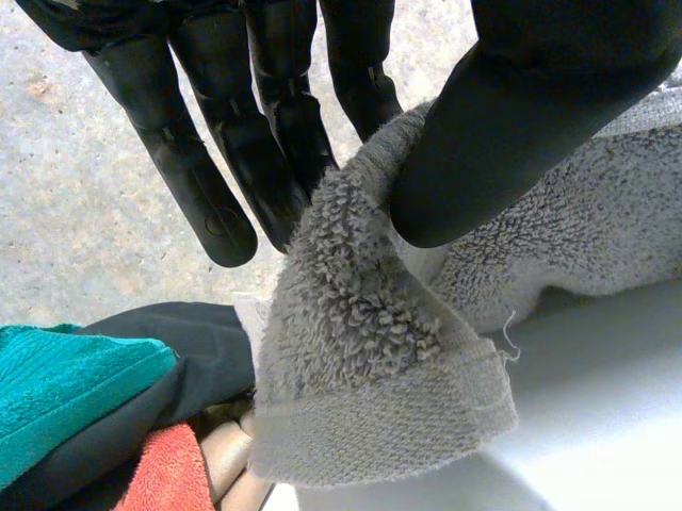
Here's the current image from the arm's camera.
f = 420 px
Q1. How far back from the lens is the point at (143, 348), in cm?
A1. Maybe 25.7 centimeters.

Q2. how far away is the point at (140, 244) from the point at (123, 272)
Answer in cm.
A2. Around 4.4 centimeters.

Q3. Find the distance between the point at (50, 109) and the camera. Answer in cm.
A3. Its depth is about 53.1 centimeters.

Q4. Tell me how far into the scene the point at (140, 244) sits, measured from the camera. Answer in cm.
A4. Somewhere near 57.8 centimeters.

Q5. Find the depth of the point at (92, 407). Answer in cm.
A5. Roughly 21.8 centimeters from the viewpoint.

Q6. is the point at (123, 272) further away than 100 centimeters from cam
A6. No.

